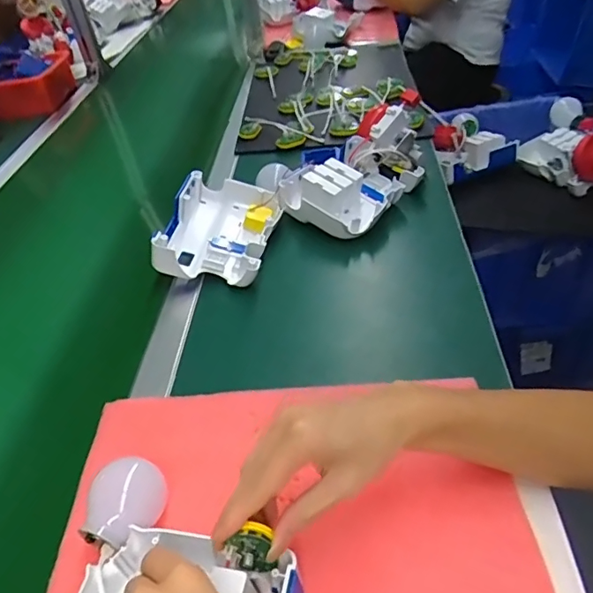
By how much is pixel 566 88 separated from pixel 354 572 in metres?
2.437

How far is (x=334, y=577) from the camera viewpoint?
0.386 meters

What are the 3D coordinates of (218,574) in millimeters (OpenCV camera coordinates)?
(-50, 177, 324)

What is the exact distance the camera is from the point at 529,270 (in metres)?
1.083

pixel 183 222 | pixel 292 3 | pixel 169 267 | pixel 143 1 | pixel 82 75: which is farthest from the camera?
pixel 143 1

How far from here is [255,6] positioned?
1.156m

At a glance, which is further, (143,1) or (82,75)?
(143,1)

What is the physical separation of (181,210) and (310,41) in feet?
2.296

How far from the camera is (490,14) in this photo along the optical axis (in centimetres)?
168.3

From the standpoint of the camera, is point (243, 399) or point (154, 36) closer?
point (243, 399)

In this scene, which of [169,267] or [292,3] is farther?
[292,3]

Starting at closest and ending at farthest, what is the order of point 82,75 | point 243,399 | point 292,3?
point 243,399 < point 82,75 < point 292,3

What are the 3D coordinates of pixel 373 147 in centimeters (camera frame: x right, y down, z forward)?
(11.6, -22.4, 76.5)

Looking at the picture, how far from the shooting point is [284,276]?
0.645m

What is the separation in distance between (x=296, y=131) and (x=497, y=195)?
1.483ft

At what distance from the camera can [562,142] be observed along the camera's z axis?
3.423ft

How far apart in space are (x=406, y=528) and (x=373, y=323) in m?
0.257

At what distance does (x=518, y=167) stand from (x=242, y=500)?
0.953 metres

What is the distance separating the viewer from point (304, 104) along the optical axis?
1003 mm

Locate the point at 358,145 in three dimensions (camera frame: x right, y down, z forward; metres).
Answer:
(0.095, -0.231, 0.775)

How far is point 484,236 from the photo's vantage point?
0.997 m

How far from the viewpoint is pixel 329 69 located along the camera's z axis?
43.77 inches

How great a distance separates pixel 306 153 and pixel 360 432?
618 millimetres
